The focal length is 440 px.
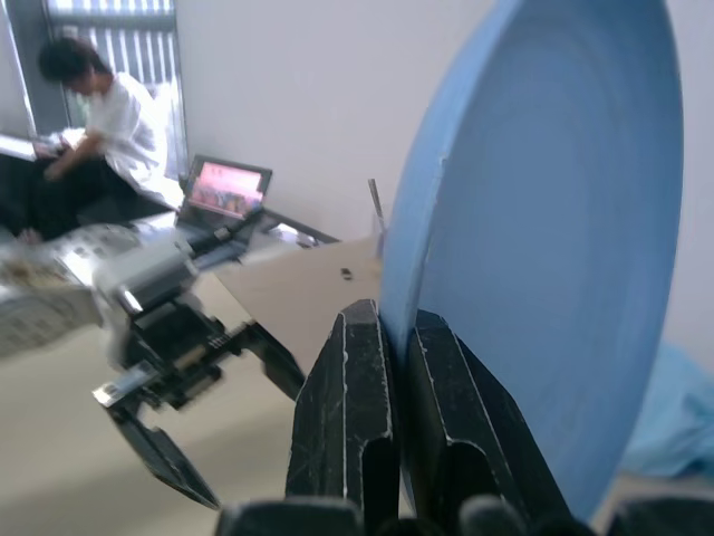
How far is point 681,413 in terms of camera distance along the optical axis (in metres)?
0.43

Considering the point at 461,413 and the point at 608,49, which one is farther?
the point at 608,49

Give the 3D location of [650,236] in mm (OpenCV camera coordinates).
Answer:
(128, -14, 188)

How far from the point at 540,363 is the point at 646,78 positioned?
0.358 feet

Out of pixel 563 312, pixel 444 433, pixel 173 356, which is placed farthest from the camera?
pixel 173 356

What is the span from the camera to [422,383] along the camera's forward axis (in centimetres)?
6.9

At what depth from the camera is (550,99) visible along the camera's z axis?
137 mm

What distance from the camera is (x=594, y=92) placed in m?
0.15

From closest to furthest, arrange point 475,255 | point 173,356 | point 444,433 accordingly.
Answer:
1. point 444,433
2. point 475,255
3. point 173,356

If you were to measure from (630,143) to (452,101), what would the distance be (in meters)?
0.13

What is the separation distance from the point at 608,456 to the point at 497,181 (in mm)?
132

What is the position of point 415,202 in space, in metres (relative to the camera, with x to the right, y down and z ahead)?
(0.011, -0.011, 0.077)

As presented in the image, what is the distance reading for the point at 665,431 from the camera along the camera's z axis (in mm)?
425

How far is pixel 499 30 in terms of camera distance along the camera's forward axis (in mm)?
81

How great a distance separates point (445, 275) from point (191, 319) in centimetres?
19.5

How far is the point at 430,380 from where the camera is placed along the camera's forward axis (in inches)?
2.65

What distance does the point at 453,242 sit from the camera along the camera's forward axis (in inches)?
4.62

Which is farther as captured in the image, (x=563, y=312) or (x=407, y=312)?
(x=563, y=312)

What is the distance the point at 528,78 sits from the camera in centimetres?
12.7

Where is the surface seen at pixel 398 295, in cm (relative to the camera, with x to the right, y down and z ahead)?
(0.8, 0.5, 7.9)

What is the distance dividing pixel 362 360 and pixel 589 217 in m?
0.14

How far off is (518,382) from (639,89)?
114 mm

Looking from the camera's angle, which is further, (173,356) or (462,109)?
(173,356)
